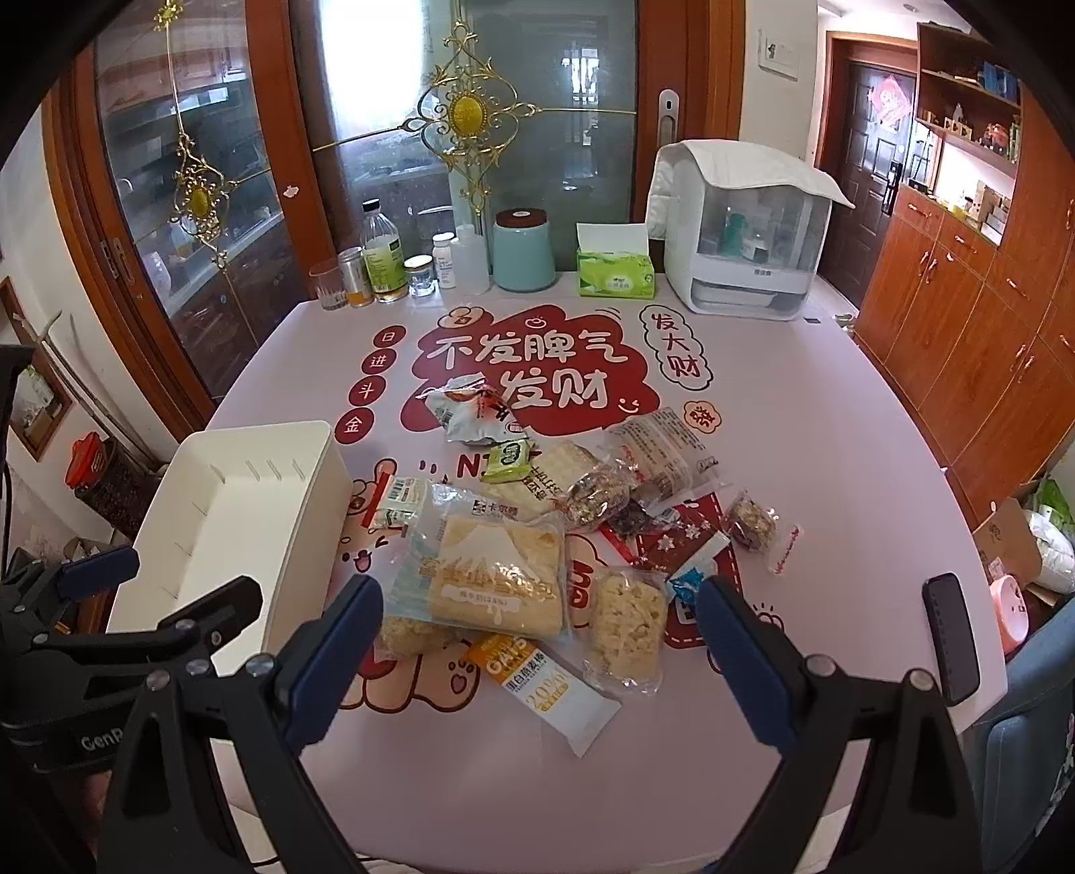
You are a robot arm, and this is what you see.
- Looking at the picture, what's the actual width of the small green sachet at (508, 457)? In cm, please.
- 4.3 centimeters
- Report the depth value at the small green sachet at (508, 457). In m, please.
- 0.403 meters
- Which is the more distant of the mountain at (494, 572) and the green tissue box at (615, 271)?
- The green tissue box
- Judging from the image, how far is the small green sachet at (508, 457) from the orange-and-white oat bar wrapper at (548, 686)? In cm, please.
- 21.7 centimeters
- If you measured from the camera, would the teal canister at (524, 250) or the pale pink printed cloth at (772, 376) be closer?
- The pale pink printed cloth
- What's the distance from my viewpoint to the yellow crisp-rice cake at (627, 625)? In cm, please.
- 29.4 centimeters
